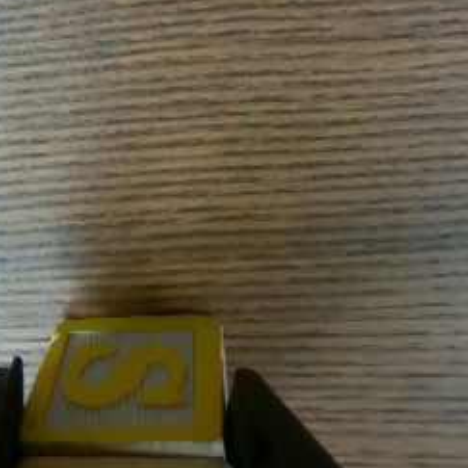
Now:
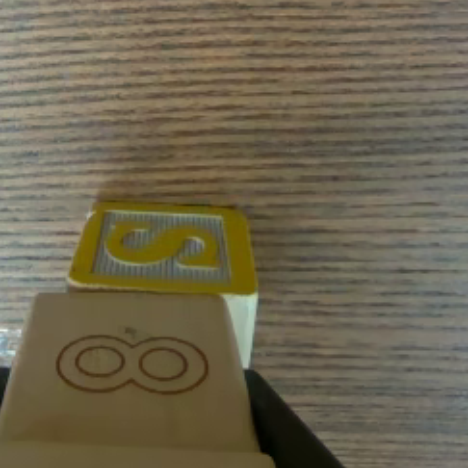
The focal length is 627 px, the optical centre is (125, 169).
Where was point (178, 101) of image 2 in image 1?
[150, 203]
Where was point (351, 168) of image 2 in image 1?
[348, 269]
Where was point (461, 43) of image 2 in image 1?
[463, 133]
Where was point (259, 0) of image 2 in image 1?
[230, 96]
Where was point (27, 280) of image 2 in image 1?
hidden
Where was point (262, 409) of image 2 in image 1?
on the gripper
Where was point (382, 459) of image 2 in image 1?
out of view
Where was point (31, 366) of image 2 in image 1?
out of view
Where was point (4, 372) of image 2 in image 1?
on the gripper
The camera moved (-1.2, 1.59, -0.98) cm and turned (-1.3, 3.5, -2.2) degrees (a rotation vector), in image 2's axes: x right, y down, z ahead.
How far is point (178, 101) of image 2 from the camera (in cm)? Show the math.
Same point in image 1: (150, 203)
Lens distortion: small
Corrected for the turn = (150, 203) rotated by (1.3, -3.5, 2.2) degrees = (111, 189)
Shift in y = 189 - 101 = 88 px
Pixels from centre = 189 - 169 = 20 px
Depth = (focal length * move down - pixels from centre * move ahead) / shift = (627 * 1.59 - 20 * (-0.98)) / 88 = (996.93 - (-19.6)) / 88 = 1016.53 / 88 = 11.6 cm
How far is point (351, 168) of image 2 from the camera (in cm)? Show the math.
Same point in image 1: (348, 269)
Lens distortion: small
Corrected for the turn = (348, 269) rotated by (1.3, -3.5, 2.2) degrees = (301, 260)
Shift in y = 260 - 168 = 92 px
Pixels from centre = 260 - 169 = 91 px
Depth = (focal length * move down - pixels from centre * move ahead) / shift = (627 * 1.59 - 91 * (-0.98)) / 92 = (996.93 - (-89.18)) / 92 = 1086.11 / 92 = 11.8 cm
